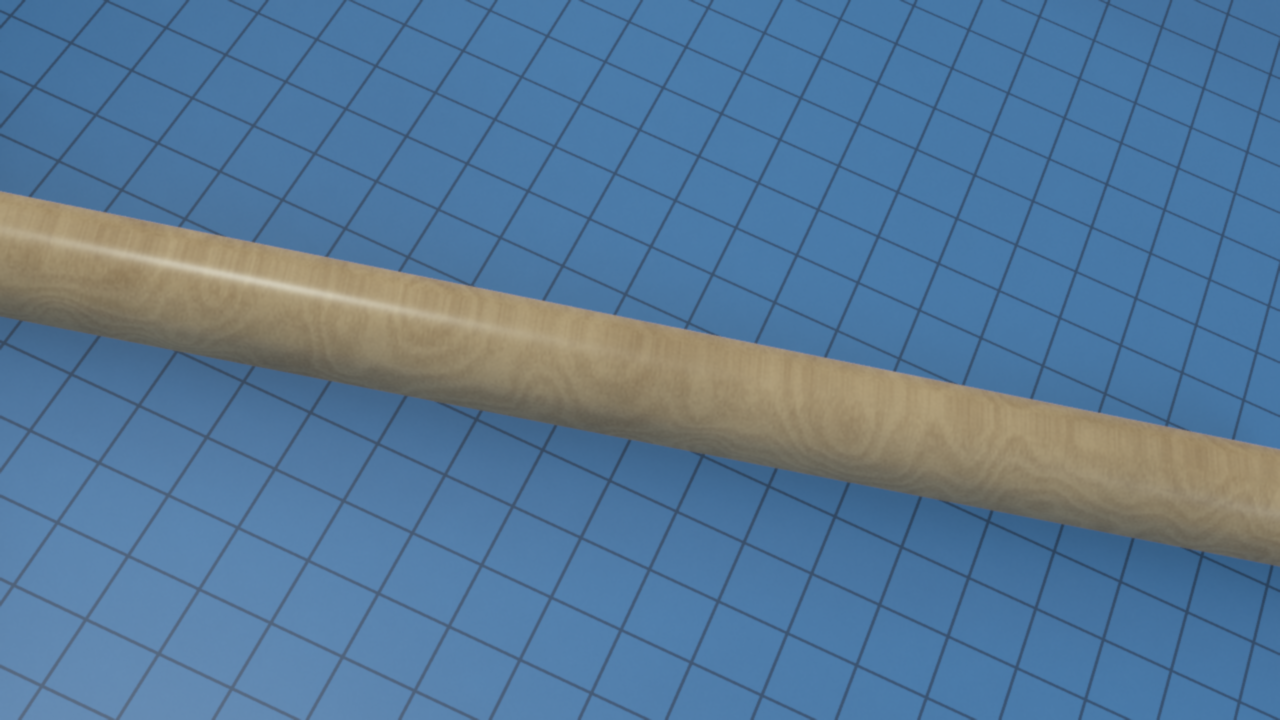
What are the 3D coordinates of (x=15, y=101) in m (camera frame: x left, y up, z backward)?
(0.137, 0.057, -0.446)

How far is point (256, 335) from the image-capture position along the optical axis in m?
0.402

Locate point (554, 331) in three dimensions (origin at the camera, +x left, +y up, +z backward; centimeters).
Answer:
(1.7, 0.6, -40.9)

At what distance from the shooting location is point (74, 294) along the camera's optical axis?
1.306ft

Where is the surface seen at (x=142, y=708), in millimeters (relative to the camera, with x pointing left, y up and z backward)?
(92, -64, -374)

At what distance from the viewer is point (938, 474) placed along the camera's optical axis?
1.369 ft

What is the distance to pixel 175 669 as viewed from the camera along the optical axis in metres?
0.380

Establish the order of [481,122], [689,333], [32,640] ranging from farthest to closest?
[481,122], [689,333], [32,640]

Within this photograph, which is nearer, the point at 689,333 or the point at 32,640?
the point at 32,640

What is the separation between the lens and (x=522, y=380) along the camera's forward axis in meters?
0.407

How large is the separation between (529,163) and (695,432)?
0.286 ft

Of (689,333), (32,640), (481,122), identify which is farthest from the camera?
(481,122)

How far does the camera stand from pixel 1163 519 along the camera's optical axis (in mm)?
422

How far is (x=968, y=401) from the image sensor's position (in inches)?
16.51

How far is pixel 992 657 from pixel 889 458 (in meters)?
0.046

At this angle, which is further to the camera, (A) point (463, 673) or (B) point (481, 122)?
(B) point (481, 122)

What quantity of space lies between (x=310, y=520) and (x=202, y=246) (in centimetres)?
5.9

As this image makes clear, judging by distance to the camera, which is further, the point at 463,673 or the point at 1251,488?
the point at 1251,488

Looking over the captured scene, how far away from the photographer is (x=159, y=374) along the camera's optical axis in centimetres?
41.5

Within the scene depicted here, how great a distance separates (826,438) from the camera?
0.413m

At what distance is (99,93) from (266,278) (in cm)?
8.0

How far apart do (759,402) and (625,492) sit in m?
0.034

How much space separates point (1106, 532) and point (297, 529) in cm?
16.9
